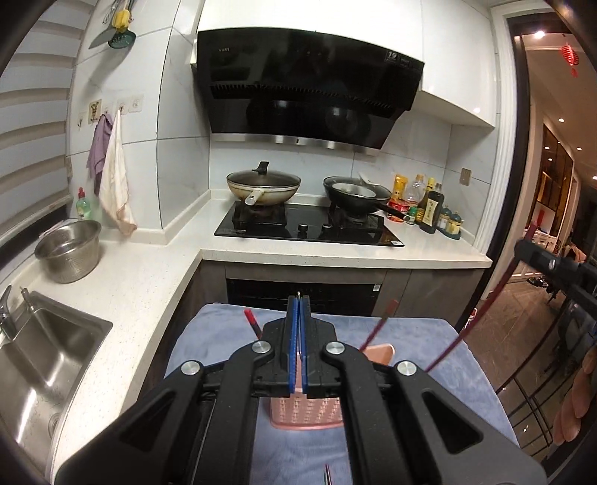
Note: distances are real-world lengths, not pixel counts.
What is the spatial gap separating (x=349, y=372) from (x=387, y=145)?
4.415 ft

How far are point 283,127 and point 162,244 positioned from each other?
2.480ft

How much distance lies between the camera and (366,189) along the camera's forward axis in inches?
37.43

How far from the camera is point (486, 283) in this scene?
0.951 metres

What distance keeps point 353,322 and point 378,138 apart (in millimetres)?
925

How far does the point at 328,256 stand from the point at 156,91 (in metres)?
0.785

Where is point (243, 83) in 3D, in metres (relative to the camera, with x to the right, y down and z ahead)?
(-0.216, -0.620, 0.720)

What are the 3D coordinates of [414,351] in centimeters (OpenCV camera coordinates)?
(27.3, 25.9, 44.8)

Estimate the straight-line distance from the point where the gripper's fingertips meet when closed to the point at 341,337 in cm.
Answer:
42.5

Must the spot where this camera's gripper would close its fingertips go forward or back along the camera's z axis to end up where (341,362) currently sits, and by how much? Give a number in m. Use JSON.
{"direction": "back", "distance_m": 0.060}

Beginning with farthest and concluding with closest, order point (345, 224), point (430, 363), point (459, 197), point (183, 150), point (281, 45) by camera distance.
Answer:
point (459, 197)
point (345, 224)
point (183, 150)
point (281, 45)
point (430, 363)

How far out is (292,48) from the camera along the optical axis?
24.20 inches

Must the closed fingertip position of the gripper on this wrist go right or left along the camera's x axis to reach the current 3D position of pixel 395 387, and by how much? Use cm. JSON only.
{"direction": "right", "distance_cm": 3.2}

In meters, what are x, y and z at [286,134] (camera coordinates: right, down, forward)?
(-0.062, -0.531, 1.050)

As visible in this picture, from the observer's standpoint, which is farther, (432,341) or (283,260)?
(283,260)

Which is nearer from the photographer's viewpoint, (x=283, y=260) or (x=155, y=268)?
(x=155, y=268)

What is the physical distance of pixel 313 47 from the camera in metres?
0.610

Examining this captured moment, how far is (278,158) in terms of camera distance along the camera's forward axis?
1.166 metres

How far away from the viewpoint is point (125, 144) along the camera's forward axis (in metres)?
0.535

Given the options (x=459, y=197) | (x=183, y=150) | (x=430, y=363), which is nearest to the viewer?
(x=430, y=363)

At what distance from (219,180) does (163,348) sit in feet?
3.193

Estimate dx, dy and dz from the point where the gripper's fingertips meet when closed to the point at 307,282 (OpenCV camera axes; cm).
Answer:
(3.2, 11.2, 68.4)

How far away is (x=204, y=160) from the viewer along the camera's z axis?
1.057 m

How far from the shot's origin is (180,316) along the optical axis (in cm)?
54.7

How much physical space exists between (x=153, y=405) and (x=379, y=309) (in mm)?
983

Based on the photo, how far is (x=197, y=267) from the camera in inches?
28.20

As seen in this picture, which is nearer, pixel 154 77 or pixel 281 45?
pixel 154 77
